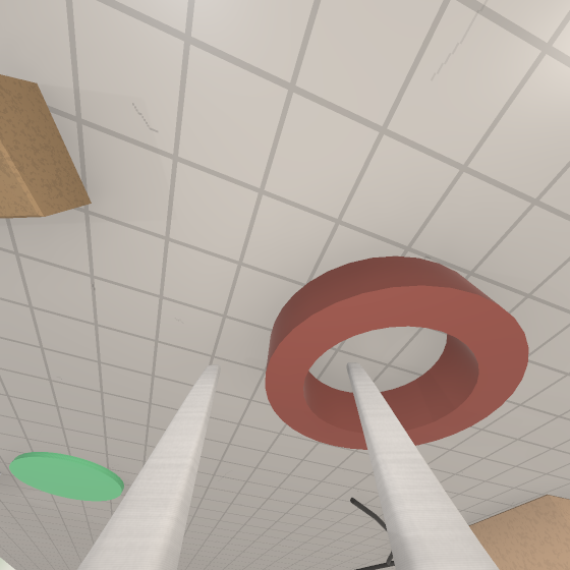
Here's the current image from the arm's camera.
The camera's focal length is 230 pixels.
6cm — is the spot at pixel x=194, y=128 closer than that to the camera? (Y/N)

N

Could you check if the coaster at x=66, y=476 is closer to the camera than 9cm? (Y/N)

N

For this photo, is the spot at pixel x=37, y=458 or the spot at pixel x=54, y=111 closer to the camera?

spot at pixel x=54, y=111

